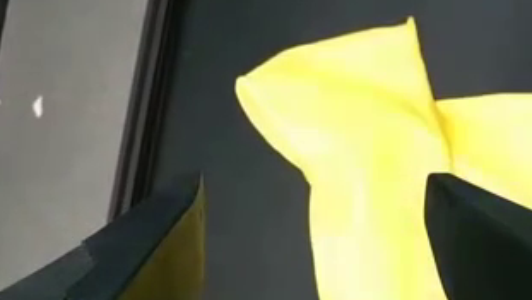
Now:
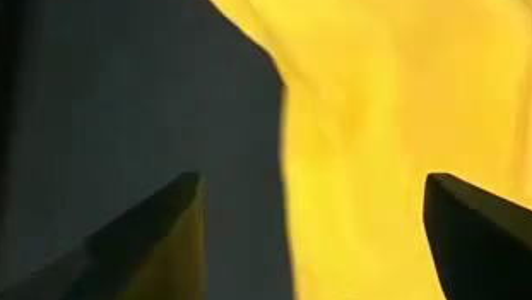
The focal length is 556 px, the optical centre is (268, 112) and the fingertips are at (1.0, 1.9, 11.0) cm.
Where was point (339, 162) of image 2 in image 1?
[340, 229]
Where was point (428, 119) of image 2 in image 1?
[388, 202]
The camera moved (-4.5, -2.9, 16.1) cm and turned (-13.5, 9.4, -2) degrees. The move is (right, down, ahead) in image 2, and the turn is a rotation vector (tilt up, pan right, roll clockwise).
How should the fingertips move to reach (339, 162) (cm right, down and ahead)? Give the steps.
Match in image 1: (340, 229)
Lens distortion: small
Corrected for the turn = (340, 229) rotated by (13.5, -9.4, 2) degrees = (246, 96)
Shift in x = 246 − 339 = -93 px
Pixels from centre = 246 − 268 = -22 px
Depth = (focal length × move right − pixels from centre × move ahead) ÷ shift = (556 × (-4.5) − (-22) × 16.1) ÷ (-93) = (-2502 − (-354.2)) ÷ (-93) = -2147.8 ÷ (-93) = 23.1 cm
Right of the camera = (x − centre x) × depth ÷ focal length = (339 − 268) × 23.1 ÷ 556 = 2.9 cm
Down from the camera = (y − centre y) × depth ÷ focal length = (162 − 112) × 23.1 ÷ 556 = 2.1 cm
From the fingertips = (right, down, depth) − fingertips = (2.9, 2.1, 23.1) − (1.0, 1.9, 11.0) = (1.9, 0.2, 12.1) cm
Would closing now pinch that exact spot? no
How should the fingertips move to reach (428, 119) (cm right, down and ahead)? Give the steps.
Match in image 1: (388, 202)
Lens distortion: small
Corrected for the turn = (388, 202) rotated by (13.5, -9.4, 2) degrees = (293, 72)
Shift in x = 293 − 428 = -135 px
Pixels from centre = 293 − 268 = 25 px
Depth = (focal length × move right − pixels from centre × move ahead) ÷ shift = (556 × (-4.5) − 25 × 16.1) ÷ (-135) = (-2502 − 402.5) ÷ (-135) = -2904.5 ÷ (-135) = 21.5 cm
Right of the camera = (x − centre x) × depth ÷ focal length = (428 − 268) × 21.5 ÷ 556 = 6.2 cm
Down from the camera = (y − centre y) × depth ÷ focal length = (119 − 112) × 21.5 ÷ 556 = 0.3 cm
From the fingertips = (right, down, depth) − fingertips = (6.2, 0.3, 21.5) − (1.0, 1.9, 11.0) = (5.2, -1.6, 10.5) cm
Would closing now pinch that exact spot? no
